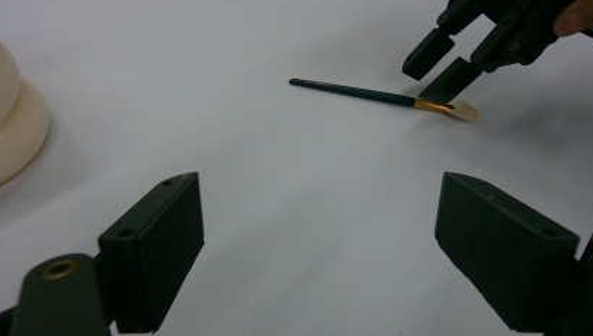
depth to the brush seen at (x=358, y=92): 274 mm
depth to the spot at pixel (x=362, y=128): 256 mm
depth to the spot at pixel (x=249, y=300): 174 mm
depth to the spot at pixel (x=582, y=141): 282 mm
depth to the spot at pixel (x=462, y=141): 263 mm
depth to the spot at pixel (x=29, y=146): 194 mm
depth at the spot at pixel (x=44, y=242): 177 mm
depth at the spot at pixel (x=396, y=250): 202 mm
